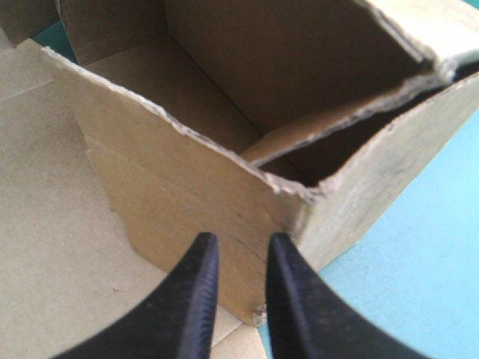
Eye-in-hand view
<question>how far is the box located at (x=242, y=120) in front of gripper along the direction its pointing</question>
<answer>8.5 inches</answer>
